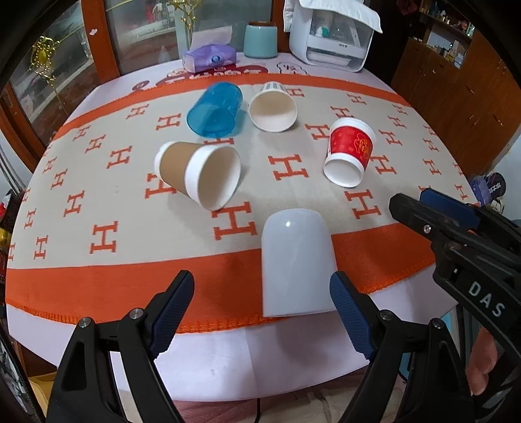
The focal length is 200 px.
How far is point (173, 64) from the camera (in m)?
0.476
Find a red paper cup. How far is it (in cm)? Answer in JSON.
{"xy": [350, 151], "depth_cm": 20.9}
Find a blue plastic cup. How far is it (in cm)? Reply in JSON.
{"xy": [215, 114], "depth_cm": 24.5}
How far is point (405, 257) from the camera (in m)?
0.209
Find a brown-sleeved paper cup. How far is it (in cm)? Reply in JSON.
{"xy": [199, 176], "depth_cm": 16.6}
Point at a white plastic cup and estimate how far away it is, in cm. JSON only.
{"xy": [298, 264], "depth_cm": 14.6}
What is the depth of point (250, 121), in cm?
30.5
